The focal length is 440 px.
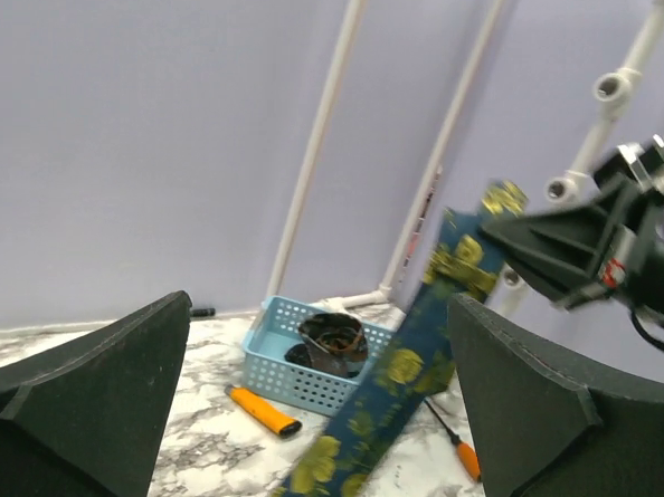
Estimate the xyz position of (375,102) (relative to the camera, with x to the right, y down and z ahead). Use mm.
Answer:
(89, -301, 898)

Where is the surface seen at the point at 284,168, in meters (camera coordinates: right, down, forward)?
(-0.093, -0.158, 0.863)

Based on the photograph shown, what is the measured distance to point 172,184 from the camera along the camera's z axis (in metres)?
0.756

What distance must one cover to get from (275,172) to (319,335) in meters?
0.327

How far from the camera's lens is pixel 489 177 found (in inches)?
39.55

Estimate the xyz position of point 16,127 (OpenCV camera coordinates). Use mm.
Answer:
(-431, -165, 598)

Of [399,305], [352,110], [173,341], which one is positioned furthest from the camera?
[399,305]

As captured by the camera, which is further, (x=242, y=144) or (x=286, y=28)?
(x=242, y=144)

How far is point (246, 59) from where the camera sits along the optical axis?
0.724 meters

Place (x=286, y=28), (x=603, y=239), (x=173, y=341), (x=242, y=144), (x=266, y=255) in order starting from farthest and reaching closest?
1. (x=266, y=255)
2. (x=242, y=144)
3. (x=286, y=28)
4. (x=603, y=239)
5. (x=173, y=341)

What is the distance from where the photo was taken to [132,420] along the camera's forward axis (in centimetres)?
10.8

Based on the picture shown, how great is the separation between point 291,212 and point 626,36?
0.684 m

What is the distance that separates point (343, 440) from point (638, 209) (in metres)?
0.291

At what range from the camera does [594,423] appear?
0.064 meters

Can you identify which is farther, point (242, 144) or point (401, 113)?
point (401, 113)

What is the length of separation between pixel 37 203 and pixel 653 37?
89.5 centimetres

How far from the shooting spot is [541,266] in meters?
0.315

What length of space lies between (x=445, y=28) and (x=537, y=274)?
2.486ft

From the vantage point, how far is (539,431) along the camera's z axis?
82mm

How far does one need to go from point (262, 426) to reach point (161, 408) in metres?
0.588

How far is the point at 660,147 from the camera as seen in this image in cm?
35.3

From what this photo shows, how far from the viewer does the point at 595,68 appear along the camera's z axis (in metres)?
0.810

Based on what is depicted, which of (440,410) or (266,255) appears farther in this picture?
(266,255)
